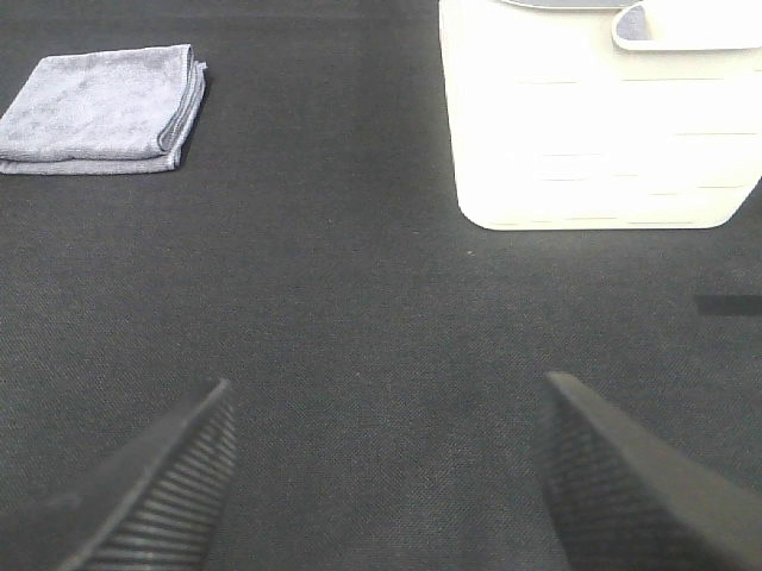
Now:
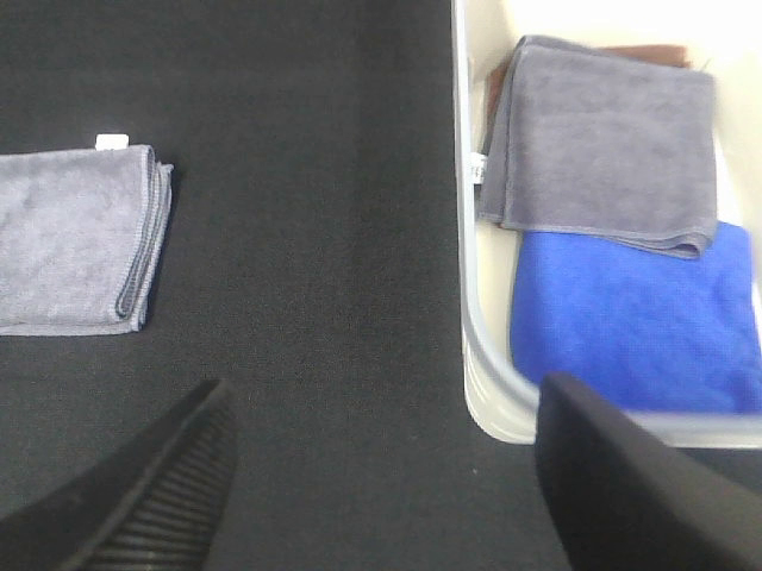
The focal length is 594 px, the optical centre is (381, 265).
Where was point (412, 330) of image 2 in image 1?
[411, 167]
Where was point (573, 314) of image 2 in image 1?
hidden
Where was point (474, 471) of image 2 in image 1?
[469, 253]
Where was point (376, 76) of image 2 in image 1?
[376, 22]
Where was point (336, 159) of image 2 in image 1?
[343, 68]
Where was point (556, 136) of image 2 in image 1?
hidden
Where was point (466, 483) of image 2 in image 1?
[462, 261]
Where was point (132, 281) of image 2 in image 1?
[171, 129]
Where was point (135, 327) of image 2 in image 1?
[170, 166]
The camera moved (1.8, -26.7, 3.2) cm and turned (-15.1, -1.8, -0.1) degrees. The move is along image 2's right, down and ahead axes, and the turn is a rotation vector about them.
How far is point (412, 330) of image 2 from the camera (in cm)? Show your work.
Match in image 1: (411, 167)
Lens distortion: small
Without the rotation = (411, 167) rotated by (15.1, 1.8, 0.1) degrees = (434, -6)
Parallax in y = -6 - 330 = -336 px
Pixels from centre = -6 - 265 = -271 px
Depth = (focal length × move down - pixels from centre × move ahead) / parallax = (594 × (-26.7) - (-271) × 3.2) / (-336) = (-15859.8 - (-867.2)) / (-336) = -14992.6 / (-336) = 44.6 cm
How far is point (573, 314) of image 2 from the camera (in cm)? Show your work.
Match in image 1: hidden, so can't triangulate
Depth by eye ≈ 42.2 cm
